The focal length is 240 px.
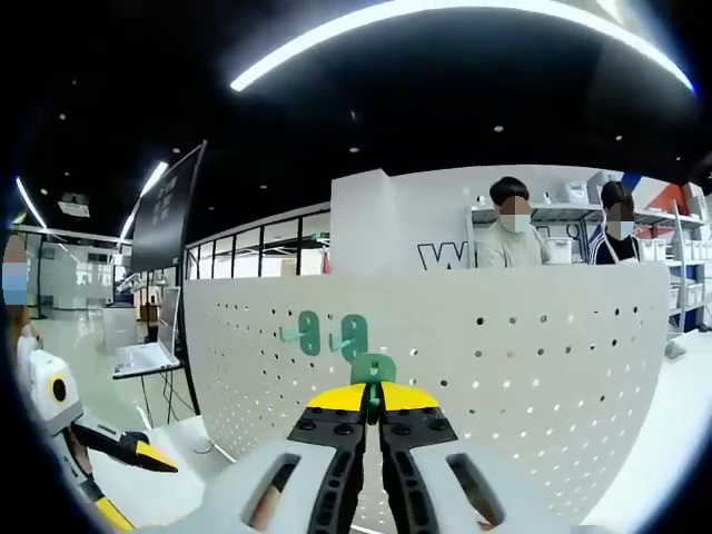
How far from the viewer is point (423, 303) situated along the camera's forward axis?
17.8 cm

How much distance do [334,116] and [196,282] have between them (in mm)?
2349

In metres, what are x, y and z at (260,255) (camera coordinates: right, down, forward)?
(-2.149, -0.360, 4.346)

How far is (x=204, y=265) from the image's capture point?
16.917 feet

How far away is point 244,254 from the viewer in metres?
4.60

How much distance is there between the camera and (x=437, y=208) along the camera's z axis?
2.59 meters

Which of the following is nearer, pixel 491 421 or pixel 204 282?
pixel 491 421

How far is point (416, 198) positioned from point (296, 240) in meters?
2.28

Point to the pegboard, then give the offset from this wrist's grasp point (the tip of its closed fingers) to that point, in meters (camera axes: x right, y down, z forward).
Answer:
(534,356), offset (0.115, 0.008, 0.011)

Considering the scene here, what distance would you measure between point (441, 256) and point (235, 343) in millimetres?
2495

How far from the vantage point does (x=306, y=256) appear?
3.88m

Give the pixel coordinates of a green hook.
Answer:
[374,371]

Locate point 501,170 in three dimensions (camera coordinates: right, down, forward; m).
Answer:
(1.560, -1.209, 2.268)

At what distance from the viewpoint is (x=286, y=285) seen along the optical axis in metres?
0.24

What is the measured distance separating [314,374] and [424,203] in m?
2.71

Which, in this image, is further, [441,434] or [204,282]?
[204,282]

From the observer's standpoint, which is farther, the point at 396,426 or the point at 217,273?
the point at 217,273

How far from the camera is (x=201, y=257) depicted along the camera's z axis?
5.24 m

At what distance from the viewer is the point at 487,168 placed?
233.9cm
